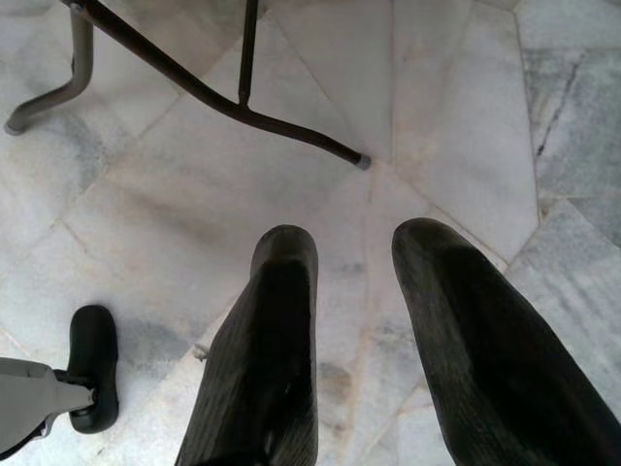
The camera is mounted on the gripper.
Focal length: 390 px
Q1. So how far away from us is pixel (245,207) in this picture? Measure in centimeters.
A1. 66.8

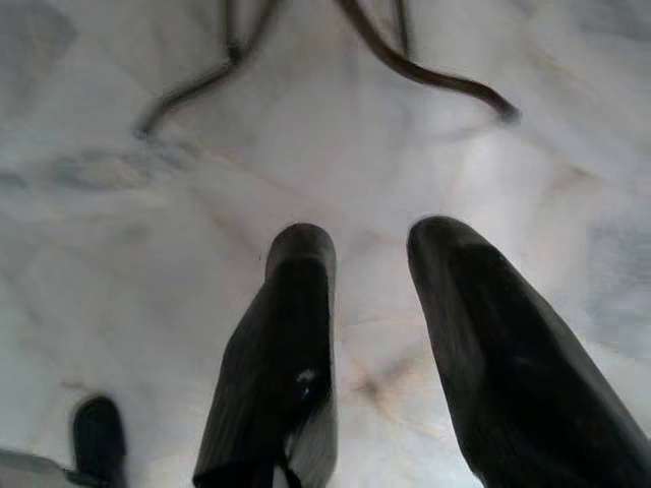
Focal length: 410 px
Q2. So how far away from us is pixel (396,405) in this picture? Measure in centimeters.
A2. 59.8

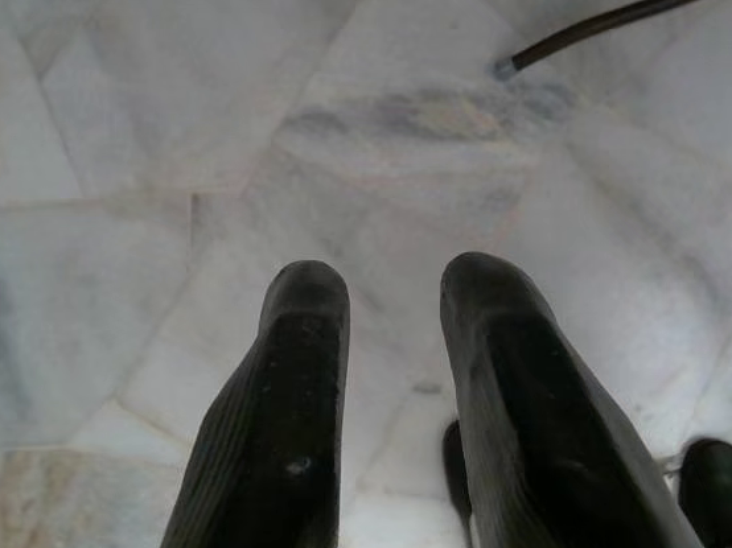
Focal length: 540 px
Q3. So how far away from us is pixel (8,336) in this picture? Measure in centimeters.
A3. 68.0

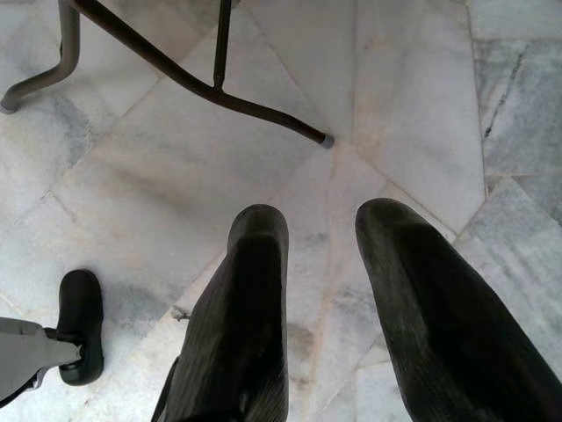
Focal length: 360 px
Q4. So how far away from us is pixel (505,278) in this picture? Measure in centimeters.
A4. 67.2

